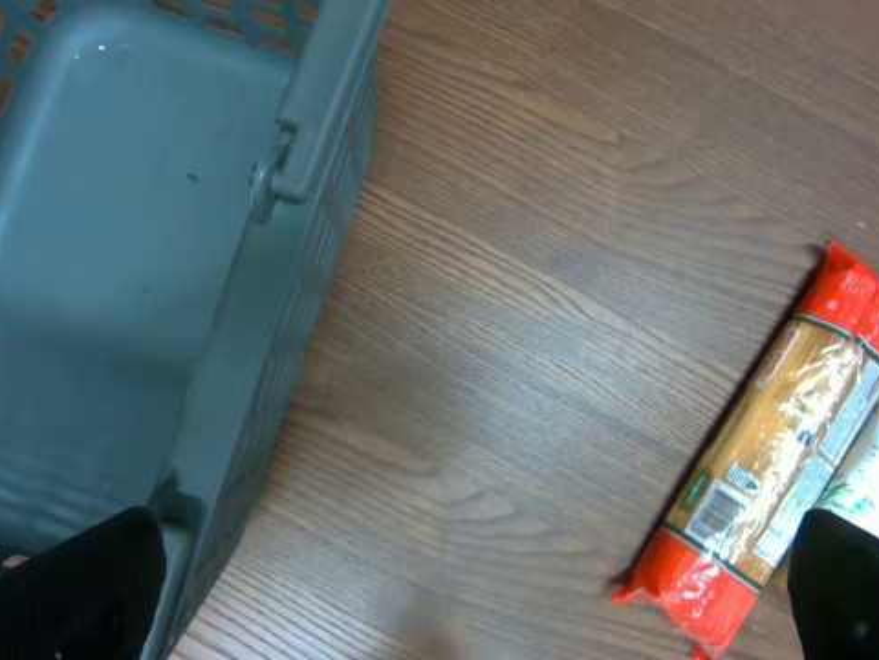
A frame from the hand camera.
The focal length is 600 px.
sideways move needed to align with the grey basket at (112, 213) (centimeters)? Round it. Use a full sentence.
Laterally, the grey basket lies away from the gripper tips by 25 centimeters left.

Ignoring left-right and up-down, how far ahead of the fingers along the gripper's pointing direction is the grey basket (centimeters)? Round it. Use a full sentence.
The remaining forward travel before the fingers are even with the grey basket is 33 centimeters.

